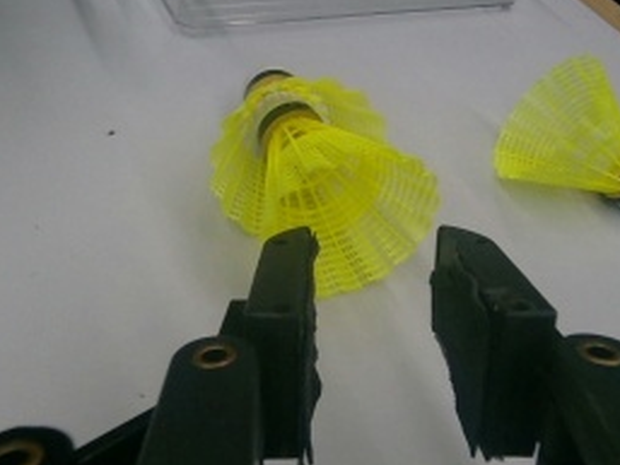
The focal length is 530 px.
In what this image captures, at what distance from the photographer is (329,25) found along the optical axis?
1.010 feet

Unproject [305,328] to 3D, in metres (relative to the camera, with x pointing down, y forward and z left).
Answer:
(0.014, 0.077, 0.001)

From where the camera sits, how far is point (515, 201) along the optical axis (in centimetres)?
24.6

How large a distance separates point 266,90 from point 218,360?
14.9cm

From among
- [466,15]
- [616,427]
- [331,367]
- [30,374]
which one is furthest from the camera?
[466,15]

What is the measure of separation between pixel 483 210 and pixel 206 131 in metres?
0.129

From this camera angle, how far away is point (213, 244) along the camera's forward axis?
7.63 inches

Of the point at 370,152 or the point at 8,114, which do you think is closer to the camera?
the point at 370,152

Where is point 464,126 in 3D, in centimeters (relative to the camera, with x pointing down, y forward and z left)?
(-5.6, 27.4, -8.2)

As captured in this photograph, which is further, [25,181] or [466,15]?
[466,15]

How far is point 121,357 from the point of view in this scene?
0.527 ft

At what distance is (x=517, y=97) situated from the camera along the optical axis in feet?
0.999

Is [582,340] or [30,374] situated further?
[30,374]

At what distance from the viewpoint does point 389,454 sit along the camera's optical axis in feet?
0.522

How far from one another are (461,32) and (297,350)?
1.048 ft

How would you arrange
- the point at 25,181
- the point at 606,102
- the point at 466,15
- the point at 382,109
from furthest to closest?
the point at 466,15, the point at 382,109, the point at 606,102, the point at 25,181

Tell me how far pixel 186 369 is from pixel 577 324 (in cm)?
18.8

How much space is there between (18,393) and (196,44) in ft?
0.614

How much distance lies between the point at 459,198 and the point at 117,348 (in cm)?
15.8

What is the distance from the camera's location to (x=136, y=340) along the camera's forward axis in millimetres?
165

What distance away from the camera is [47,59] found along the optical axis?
0.239 metres

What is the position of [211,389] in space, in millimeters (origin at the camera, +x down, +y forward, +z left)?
(19, 63, 12)

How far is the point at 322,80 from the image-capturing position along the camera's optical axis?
184mm
